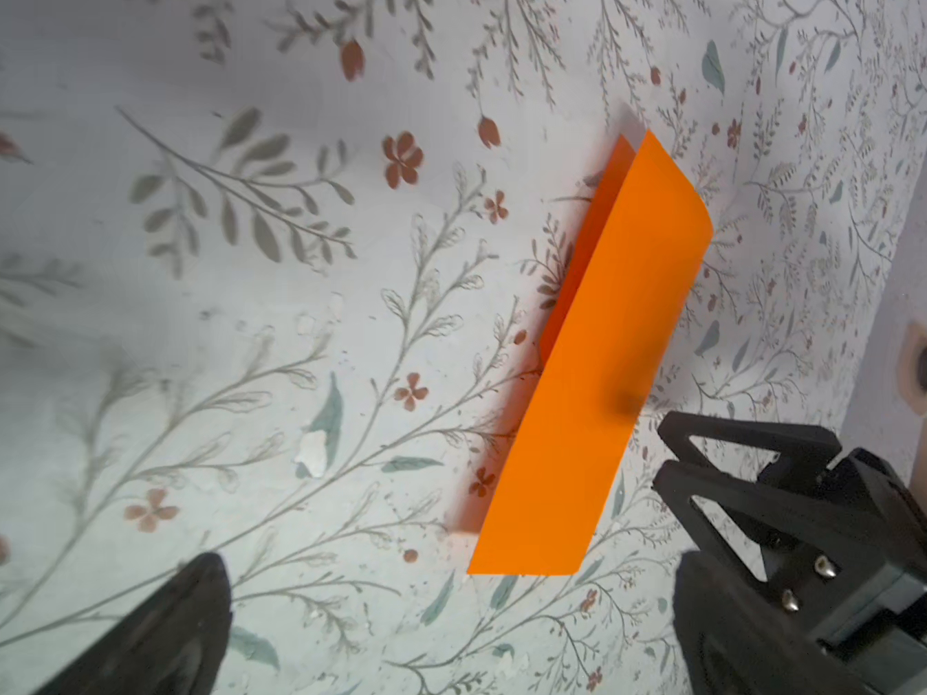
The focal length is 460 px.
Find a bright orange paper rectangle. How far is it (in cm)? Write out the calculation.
Position in the image: (640, 271)
Edges: (519, 574), (679, 170)
Apparent size = √((679 − 519)² + (574 − 170)²) = 435 px
Actual size ≈ 20.9 cm
Distance from the camera = focal length × actual size / apparent size = 460 × 20.9 / 435 = 22.1 cm
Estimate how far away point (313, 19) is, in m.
0.131
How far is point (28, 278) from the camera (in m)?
0.106
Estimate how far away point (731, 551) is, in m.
0.205
